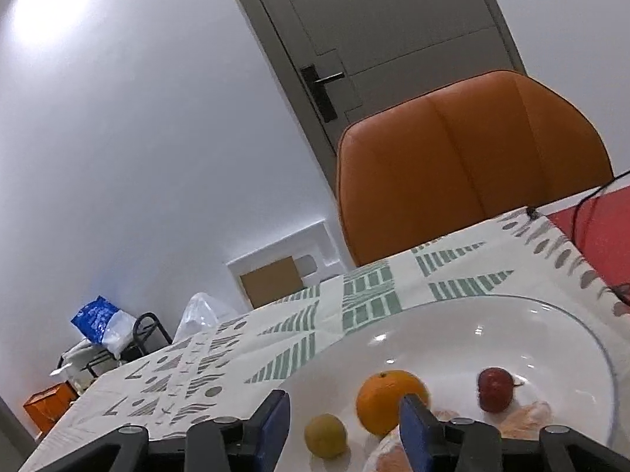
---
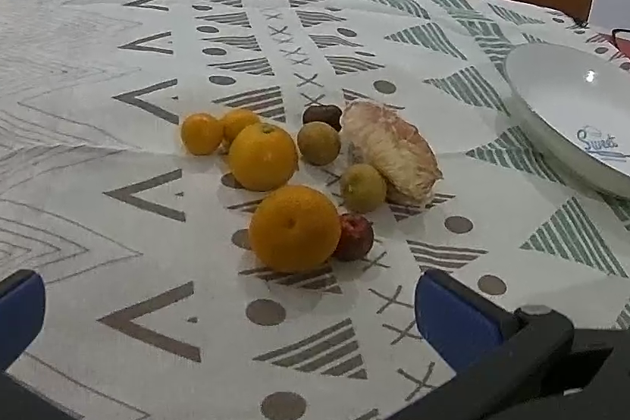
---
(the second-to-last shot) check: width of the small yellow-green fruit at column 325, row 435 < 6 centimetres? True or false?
true
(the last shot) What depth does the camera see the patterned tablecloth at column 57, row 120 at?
approx. 34.2 centimetres
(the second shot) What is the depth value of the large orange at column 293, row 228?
approx. 25.4 centimetres
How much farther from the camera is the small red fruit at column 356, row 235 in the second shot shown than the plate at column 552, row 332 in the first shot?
5.4 centimetres
